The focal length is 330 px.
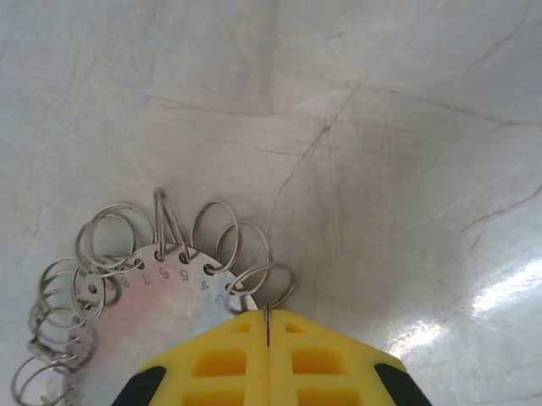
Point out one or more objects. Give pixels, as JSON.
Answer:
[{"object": "keyring", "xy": [162, 296]}]

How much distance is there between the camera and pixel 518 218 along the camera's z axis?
0.08 m

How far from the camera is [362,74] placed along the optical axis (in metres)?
0.09

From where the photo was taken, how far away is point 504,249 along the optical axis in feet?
0.27

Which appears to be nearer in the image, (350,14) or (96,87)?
(350,14)

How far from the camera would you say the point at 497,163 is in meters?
0.08

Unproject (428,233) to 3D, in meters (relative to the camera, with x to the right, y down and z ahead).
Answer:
(0.043, 0.008, 0.088)

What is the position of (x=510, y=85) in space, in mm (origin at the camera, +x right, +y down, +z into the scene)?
(56, -27, 75)

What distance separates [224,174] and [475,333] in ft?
0.28

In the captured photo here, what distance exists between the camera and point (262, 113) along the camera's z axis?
96 millimetres

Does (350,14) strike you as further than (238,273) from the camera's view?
No

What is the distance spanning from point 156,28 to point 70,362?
144mm

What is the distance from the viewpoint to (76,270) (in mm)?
135

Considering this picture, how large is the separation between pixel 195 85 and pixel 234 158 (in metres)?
0.03

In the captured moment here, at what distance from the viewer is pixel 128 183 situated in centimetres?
11.7

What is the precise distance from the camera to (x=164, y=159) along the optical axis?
110 mm

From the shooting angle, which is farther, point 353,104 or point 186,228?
point 186,228

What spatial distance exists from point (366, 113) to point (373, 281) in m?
0.05
